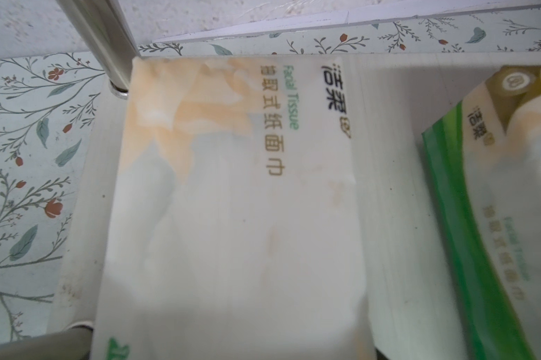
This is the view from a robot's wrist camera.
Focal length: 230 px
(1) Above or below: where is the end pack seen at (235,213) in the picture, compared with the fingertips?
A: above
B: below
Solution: A
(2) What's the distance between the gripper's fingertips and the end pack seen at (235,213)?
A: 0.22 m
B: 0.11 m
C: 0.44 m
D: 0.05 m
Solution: D
